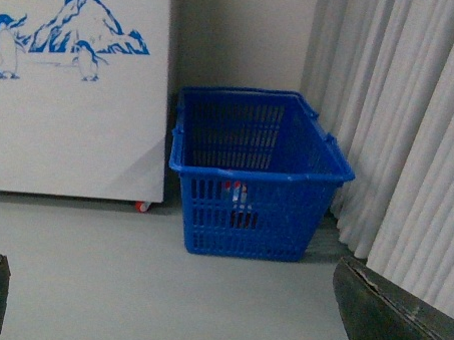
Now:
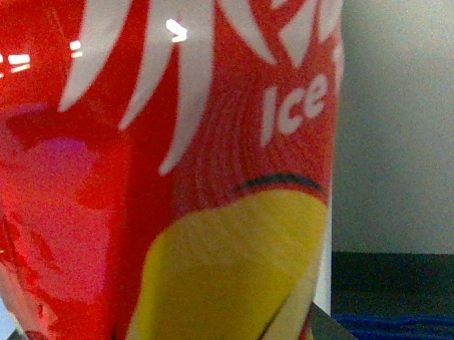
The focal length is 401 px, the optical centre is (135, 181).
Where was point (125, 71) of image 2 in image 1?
out of view
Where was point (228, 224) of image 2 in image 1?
out of view
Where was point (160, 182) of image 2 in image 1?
out of view
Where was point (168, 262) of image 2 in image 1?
out of view
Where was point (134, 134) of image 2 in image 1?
out of view
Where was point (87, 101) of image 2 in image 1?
out of view
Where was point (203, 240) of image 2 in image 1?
out of view
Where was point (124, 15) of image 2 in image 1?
out of view
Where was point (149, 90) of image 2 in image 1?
out of view
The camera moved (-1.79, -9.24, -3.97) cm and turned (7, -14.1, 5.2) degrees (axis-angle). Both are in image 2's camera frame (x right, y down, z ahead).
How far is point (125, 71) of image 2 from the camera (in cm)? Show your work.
In image 1: out of view, so can't triangulate
Depth by eye ≈ 5.7 cm
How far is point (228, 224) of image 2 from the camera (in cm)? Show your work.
In image 1: out of view, so can't triangulate
Depth by eye ≈ 6.3 cm
